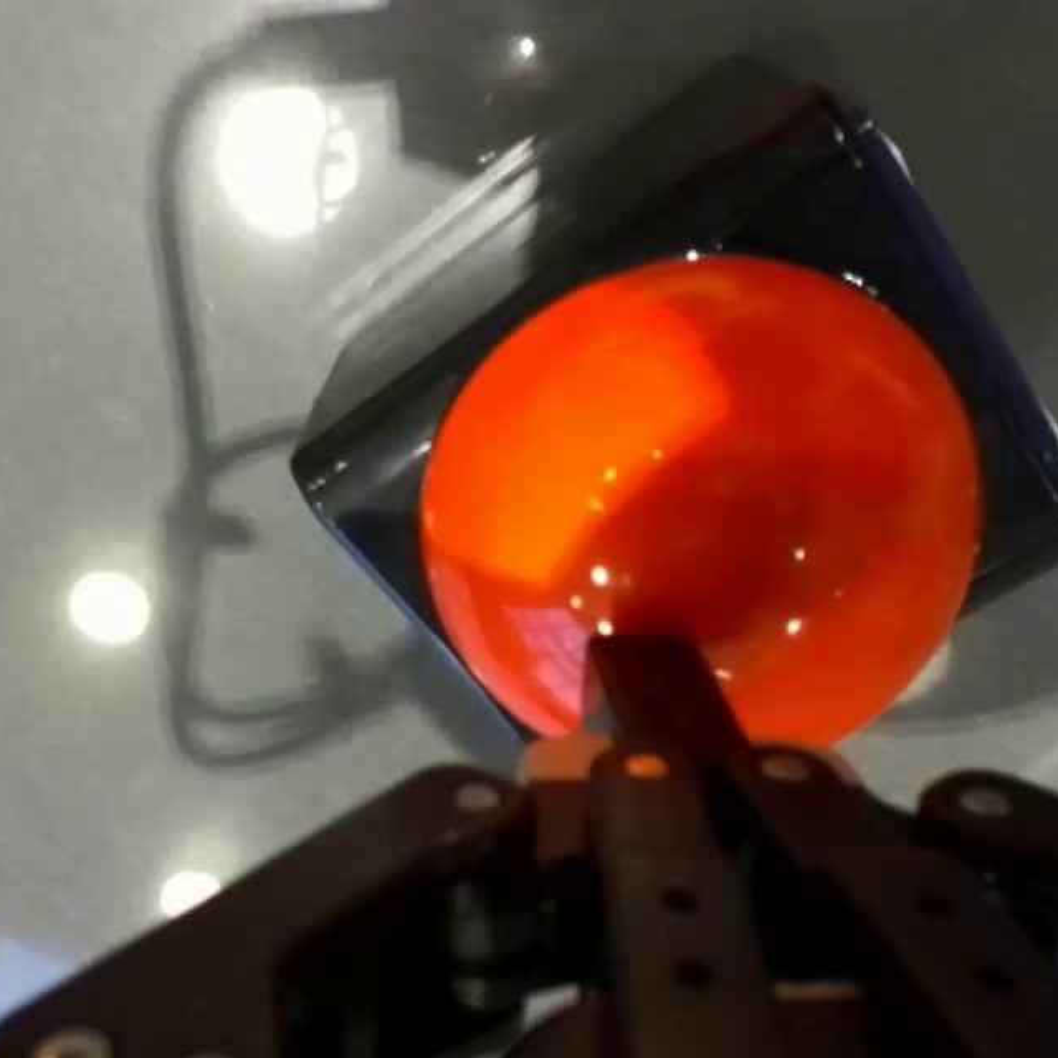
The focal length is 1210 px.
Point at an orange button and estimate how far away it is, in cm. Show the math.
Pixel: (700, 476)
Edges: (423, 487), (980, 507)
Apparent size = sqrt((980 - 423)^2 + (507 - 487)^2) = 557 px
True size ≈ 8.6 cm
Distance = focal length * true size / apparent size = 1210 * 8.6 / 557 = 18.7 cm
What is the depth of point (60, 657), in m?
0.323
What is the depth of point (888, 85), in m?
0.245
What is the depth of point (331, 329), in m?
0.276
